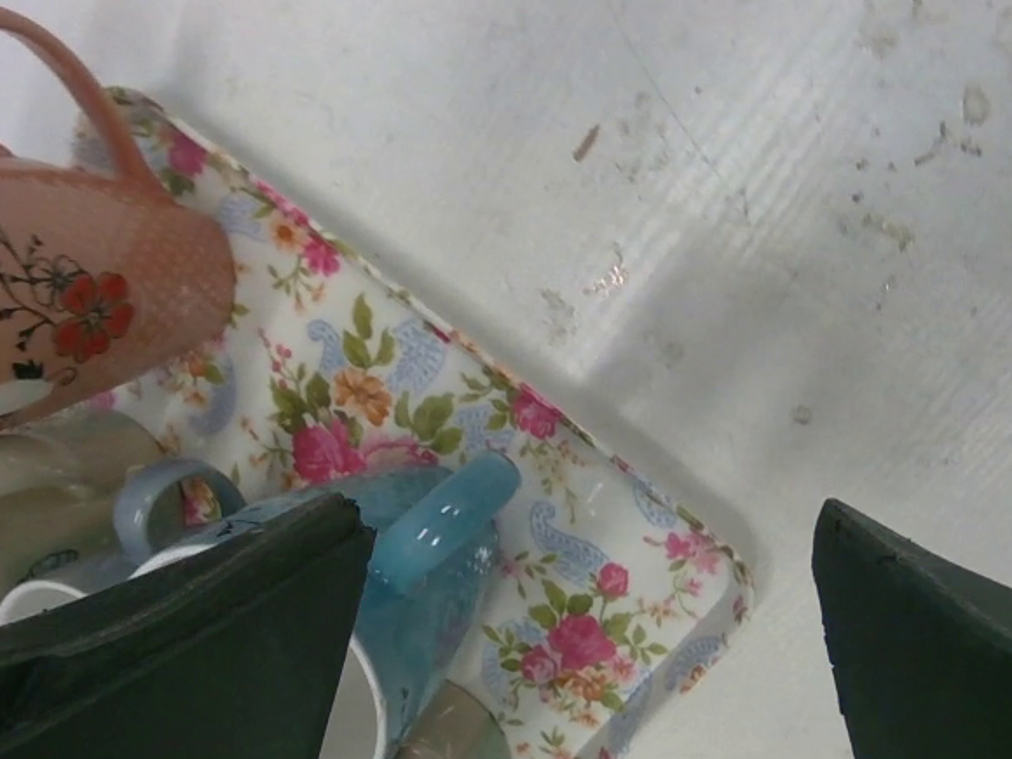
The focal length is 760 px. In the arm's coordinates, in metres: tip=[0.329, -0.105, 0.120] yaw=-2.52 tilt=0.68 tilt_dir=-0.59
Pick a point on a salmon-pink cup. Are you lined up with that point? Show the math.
Salmon-pink cup: pixel (54, 283)
Going straight down, the gripper lands at: (687, 398)
Error right in the picture: about -0.157 m
Error up in the picture: about 0.041 m
Picture right, in the arm's axes = (cos(yaw), sin(yaw)) = (cos(-2.52), sin(-2.52)) = (-0.813, -0.582)
Picture up, in the arm's axes = (-sin(yaw), cos(yaw)) = (0.582, -0.813)
Move = error right * picture right + error up * picture up = -0.157 * (-0.813, -0.582) + 0.041 * (0.582, -0.813) = (0.152, 0.058) m
Target = tip + move = (0.329, -0.105) + (0.152, 0.058) = (0.481, -0.047) m
Distance to move = sqrt(0.152^2 + 0.058^2) = 0.163 m
Lined up (within 0.02 m)? 0.163 >= 0.02, so no
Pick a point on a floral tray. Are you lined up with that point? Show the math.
Floral tray: pixel (337, 388)
Going straight down, the gripper lands at: (687, 398)
Error right in the picture: about -0.133 m
Error up in the picture: about -0.003 m
Picture right, in the arm's axes = (cos(yaw), sin(yaw)) = (cos(-2.52), sin(-2.52)) = (-0.813, -0.582)
Picture up, in the arm's axes = (-sin(yaw), cos(yaw)) = (0.582, -0.813)
Move = error right * picture right + error up * picture up = -0.133 * (-0.813, -0.582) + (-0.003) * (0.582, -0.813) = (0.106, 0.080) m
Target = tip + move = (0.329, -0.105) + (0.106, 0.080) = (0.435, -0.025) m
Distance to move = sqrt(0.106^2 + 0.080^2) = 0.133 m
Lined up (within 0.02 m)? 0.133 >= 0.02, so no
